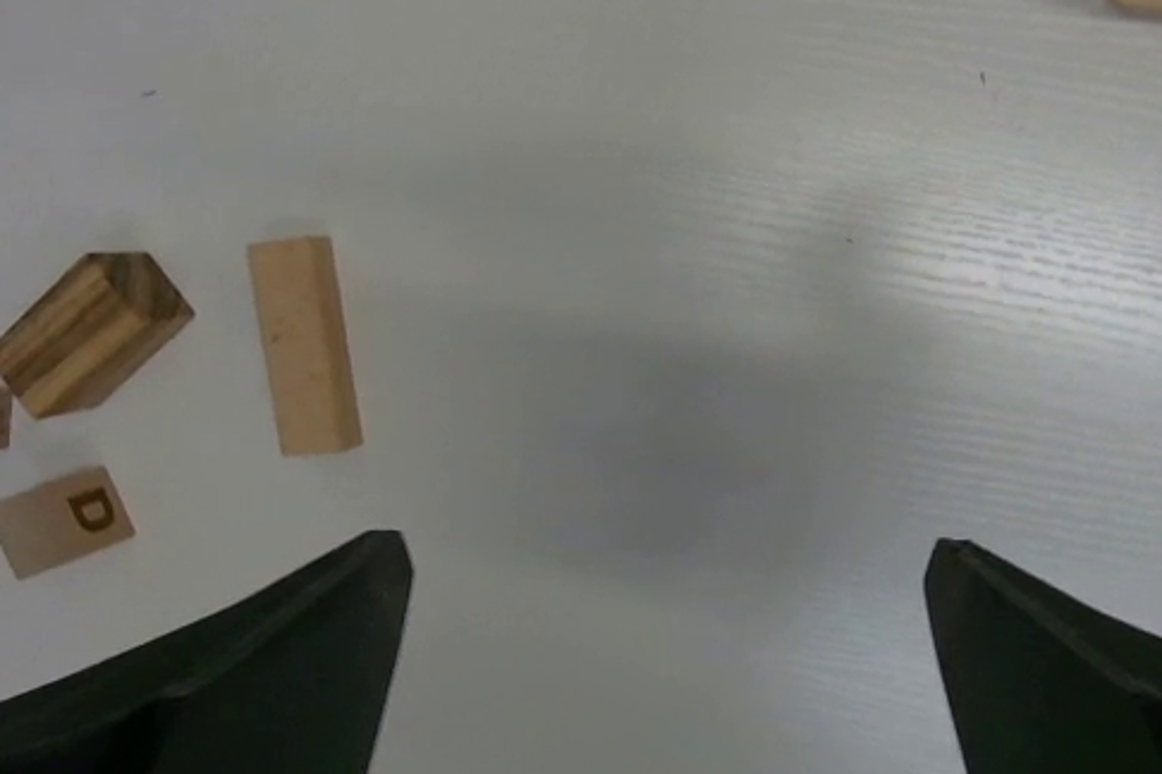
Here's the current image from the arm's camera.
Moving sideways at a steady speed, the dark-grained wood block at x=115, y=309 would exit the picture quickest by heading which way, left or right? left
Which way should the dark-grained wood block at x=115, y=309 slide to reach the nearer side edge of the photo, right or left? left
